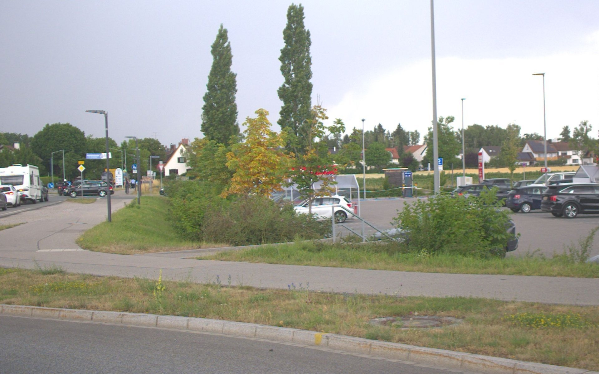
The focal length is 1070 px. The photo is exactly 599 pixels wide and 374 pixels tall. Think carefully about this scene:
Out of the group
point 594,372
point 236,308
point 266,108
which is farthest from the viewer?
point 266,108

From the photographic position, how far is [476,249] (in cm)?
2058

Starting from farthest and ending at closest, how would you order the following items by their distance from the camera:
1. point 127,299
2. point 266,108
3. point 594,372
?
1. point 266,108
2. point 127,299
3. point 594,372

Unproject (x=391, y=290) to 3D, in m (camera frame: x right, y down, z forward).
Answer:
(1.24, 1.40, 14.08)

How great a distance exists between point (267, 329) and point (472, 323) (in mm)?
2092

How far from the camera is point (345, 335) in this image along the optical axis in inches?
401

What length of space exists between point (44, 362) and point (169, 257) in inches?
472

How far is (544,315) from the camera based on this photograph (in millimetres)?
11165

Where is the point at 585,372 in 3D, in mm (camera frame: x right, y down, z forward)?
(2192, 1428, 8126)

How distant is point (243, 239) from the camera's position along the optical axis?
2503 cm

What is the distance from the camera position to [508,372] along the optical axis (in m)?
8.31

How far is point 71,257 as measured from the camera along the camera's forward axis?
2191 centimetres

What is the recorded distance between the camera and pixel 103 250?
2434 centimetres

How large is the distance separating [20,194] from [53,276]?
159 feet

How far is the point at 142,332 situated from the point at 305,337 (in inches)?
86.5

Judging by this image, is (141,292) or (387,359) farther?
(141,292)

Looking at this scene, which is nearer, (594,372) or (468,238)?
(594,372)

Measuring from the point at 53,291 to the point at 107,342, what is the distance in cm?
434

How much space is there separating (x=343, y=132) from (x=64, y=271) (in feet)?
42.7

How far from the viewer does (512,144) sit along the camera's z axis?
235ft

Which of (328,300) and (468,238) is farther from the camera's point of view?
(468,238)

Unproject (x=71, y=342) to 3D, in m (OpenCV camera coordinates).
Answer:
(-2.31, 1.62, 10.92)

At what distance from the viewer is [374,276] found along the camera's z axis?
1616 centimetres
